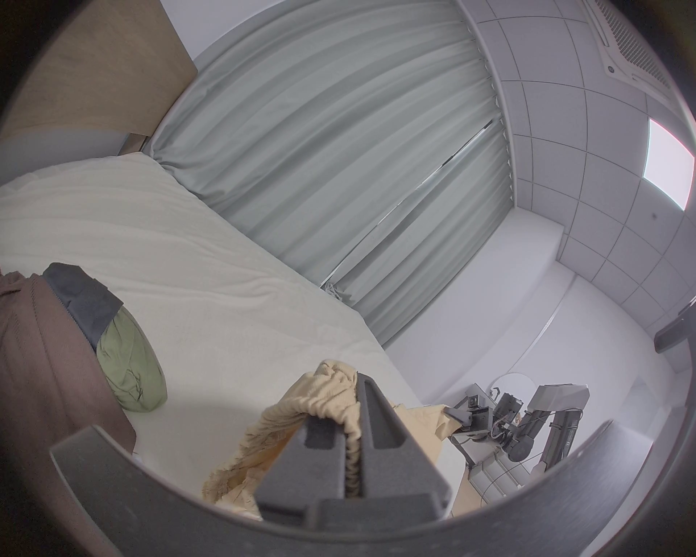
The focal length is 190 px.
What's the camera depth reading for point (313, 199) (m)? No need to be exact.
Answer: 1.08 m
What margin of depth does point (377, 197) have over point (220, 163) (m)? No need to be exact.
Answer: 0.48 m
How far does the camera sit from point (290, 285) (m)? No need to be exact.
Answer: 0.99 m
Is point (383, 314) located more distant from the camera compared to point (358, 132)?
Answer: Yes
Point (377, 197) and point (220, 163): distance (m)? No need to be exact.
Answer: 0.99 m
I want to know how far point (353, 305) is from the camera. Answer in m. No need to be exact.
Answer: 1.73 m
